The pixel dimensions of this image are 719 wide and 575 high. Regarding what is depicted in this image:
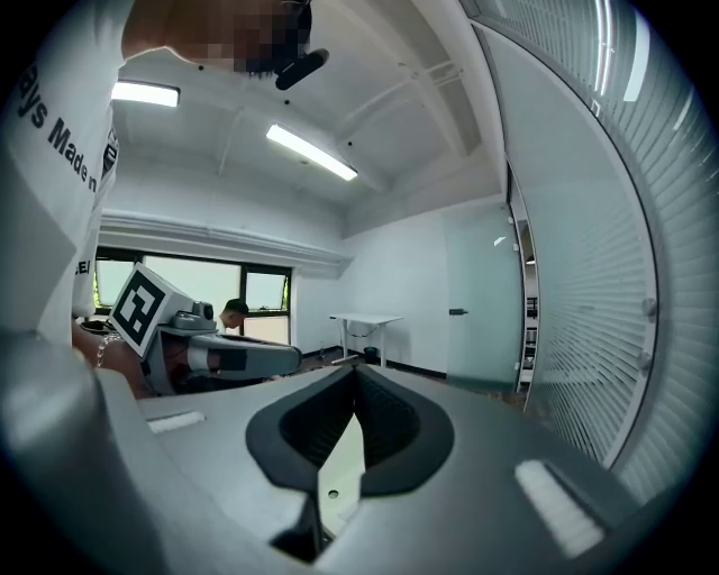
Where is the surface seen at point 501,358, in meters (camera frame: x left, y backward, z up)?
(-1.680, -1.530, -0.884)

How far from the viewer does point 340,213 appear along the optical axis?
12.101 ft

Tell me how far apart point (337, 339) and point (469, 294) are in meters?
2.759

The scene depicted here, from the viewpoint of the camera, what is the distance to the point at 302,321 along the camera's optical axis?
10.102 feet

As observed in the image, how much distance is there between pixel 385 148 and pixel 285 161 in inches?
60.98

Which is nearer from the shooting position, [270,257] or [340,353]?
[270,257]

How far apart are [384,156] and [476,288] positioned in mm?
2363

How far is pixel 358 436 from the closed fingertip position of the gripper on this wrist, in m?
0.620

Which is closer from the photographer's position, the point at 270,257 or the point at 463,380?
the point at 463,380

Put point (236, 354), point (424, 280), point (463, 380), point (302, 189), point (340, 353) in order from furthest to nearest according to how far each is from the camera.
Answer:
1. point (340, 353)
2. point (302, 189)
3. point (424, 280)
4. point (463, 380)
5. point (236, 354)

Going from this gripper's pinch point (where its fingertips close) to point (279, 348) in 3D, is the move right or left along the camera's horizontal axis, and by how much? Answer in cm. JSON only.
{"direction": "left", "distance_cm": 6.7}

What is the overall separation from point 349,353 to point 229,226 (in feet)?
10.265

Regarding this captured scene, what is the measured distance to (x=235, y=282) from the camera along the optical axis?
2.505m

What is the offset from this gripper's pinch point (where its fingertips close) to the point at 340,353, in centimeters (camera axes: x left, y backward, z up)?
(32.1, -324.6, -140.1)

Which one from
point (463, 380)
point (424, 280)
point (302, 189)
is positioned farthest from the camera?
point (302, 189)

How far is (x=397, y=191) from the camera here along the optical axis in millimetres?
2810

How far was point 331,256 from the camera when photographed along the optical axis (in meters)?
3.195

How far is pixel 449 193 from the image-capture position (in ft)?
7.136

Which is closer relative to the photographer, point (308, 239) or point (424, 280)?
point (424, 280)

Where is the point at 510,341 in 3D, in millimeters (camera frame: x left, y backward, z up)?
(-1747, -1491, -674)

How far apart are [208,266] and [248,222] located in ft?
3.146

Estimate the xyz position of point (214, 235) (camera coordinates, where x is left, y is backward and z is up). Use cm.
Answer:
(180.1, -173.9, 60.0)

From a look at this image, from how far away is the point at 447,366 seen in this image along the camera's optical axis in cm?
191.0

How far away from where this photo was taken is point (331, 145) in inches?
73.23

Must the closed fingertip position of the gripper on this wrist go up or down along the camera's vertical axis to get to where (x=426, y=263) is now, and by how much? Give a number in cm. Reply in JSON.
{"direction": "up", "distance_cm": 33.7}

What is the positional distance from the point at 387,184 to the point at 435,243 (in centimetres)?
143.5

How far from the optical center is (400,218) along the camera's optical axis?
274.2 cm
